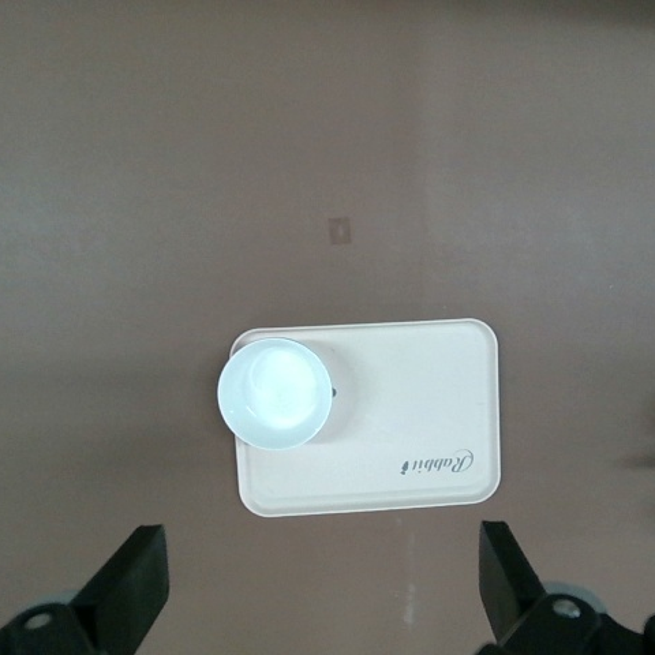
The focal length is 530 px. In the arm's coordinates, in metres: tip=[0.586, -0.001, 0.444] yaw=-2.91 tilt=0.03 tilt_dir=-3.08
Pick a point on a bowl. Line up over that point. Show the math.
Bowl: at (274, 382)
Going straight down, the gripper lands at: (338, 351)
Gap right in the image: about -0.072 m
Gap up in the image: about -0.030 m
Image right, in the arm's axes = (cos(yaw), sin(yaw)) = (cos(-2.91), sin(-2.91)) = (-0.973, -0.230)
Image up, in the arm's axes = (-sin(yaw), cos(yaw)) = (0.230, -0.973)
Move = gap right * image right + gap up * image up = -0.072 * (-0.973, -0.230) + (-0.030) * (0.230, -0.973) = (0.063, 0.046) m
Goal = tip + move = (0.586, -0.001) + (0.063, 0.046) = (0.649, 0.045) m
Length of the move = sqrt(0.063^2 + 0.046^2) = 0.078 m
Lined up to begin with (within 0.02 m)? 0.078 >= 0.02, so no
